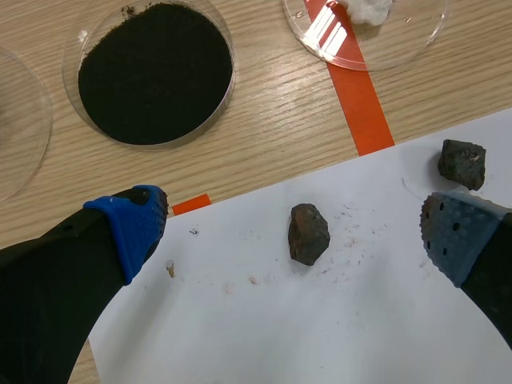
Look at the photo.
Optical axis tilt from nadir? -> 5°.
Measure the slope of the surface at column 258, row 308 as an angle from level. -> 0°.
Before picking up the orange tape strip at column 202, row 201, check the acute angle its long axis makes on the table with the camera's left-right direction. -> 18°.
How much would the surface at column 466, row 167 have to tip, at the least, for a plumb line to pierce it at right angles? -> 14°.
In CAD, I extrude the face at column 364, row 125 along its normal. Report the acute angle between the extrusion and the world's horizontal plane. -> 89°.
